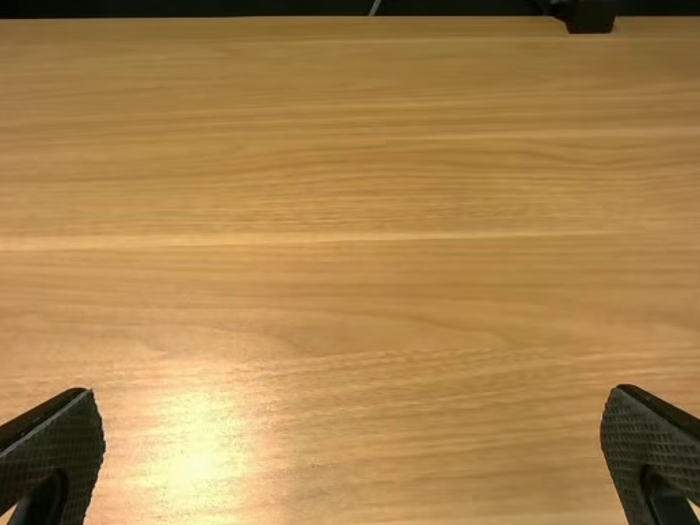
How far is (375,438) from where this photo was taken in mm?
224

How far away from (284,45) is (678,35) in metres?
0.408

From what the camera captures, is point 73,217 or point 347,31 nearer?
point 73,217

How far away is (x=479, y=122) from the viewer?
1.334 feet

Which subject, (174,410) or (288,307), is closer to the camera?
(174,410)

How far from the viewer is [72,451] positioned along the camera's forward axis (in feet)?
0.242

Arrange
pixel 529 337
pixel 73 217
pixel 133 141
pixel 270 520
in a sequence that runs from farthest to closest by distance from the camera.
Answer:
pixel 133 141 > pixel 73 217 > pixel 529 337 > pixel 270 520

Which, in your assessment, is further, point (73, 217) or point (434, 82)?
point (434, 82)

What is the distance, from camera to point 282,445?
22.2cm

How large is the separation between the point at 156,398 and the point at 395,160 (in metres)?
0.220

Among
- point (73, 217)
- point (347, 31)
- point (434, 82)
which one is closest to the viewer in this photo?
point (73, 217)

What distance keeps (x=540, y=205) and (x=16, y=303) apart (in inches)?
12.04

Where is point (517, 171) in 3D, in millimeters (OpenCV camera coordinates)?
(115, -62, 361)

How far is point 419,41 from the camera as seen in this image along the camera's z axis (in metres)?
0.516

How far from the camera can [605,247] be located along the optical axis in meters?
0.309

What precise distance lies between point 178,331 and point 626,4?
0.618 metres

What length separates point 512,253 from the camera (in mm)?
305

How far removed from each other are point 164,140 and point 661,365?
341mm

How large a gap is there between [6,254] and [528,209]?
0.311 metres

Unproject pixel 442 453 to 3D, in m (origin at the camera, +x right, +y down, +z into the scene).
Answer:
(0.038, 0.078, 0.220)

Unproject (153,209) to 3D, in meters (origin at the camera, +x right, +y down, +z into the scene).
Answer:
(-0.122, -0.033, 0.327)

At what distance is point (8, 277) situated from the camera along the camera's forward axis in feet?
0.936

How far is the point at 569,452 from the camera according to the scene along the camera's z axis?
22.1 centimetres
